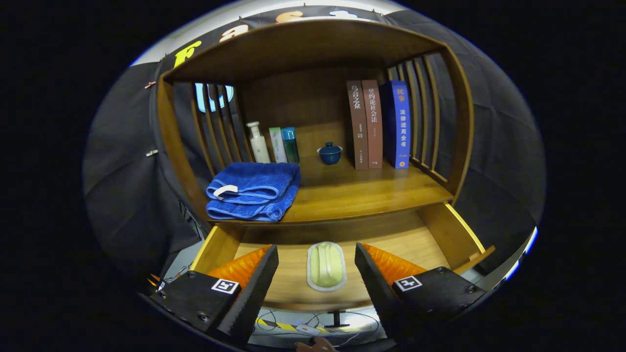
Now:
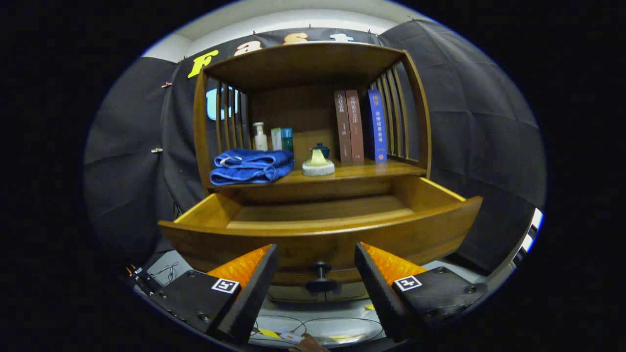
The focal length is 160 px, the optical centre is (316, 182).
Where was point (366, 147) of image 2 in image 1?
[385, 151]
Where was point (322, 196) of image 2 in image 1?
hidden
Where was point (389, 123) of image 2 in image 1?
[413, 123]
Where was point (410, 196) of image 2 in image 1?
[430, 218]
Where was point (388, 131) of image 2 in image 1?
[411, 131]
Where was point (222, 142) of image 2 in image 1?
[211, 159]
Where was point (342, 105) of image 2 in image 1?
[357, 100]
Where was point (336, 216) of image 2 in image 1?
[350, 240]
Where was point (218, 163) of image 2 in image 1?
[211, 194]
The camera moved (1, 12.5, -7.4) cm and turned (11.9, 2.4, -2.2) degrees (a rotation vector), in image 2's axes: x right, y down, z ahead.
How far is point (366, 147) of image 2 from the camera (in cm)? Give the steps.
Match in image 1: (385, 151)
Lens distortion: too large to triangulate
Depth ≈ 54.3 cm
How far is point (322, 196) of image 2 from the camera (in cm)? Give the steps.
Match in image 1: hidden, so can't triangulate
Depth ≈ 47.5 cm
